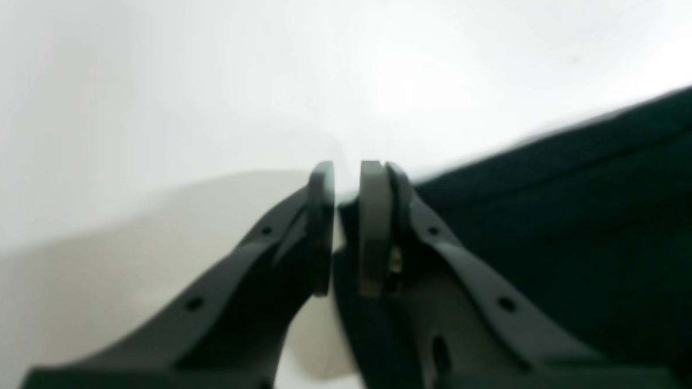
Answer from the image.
<question>how far away is point [102, 28] from the camera in this shot
(Unit: m)</question>
<answer>about 0.123 m</answer>
<question>What distance is point [51, 140] from the camera at? (Unit: m)</question>
<answer>about 0.130 m</answer>
<question>Along the viewing direction, how far away is point [449, 119]? (Unit: m)</question>
<answer>about 0.130 m</answer>
<question>Tell me how far into the scene point [85, 119] sits, measured from the camera. (Unit: m)</question>
<answer>about 0.128 m</answer>
<question>Checking: how far is point [0, 227] from my camera right now? (Unit: m)</question>
<answer>about 0.136 m</answer>
<question>What's the distance to point [657, 164] from the camera position? (Unit: m)</question>
<answer>about 0.132 m</answer>
<question>dist point [102, 28] to point [449, 119]? (Unit: m)</question>
<answer>about 0.140 m</answer>
<question>How far do you reckon point [85, 119] is from point [0, 227]? (Unit: m)</question>
<answer>about 0.062 m</answer>
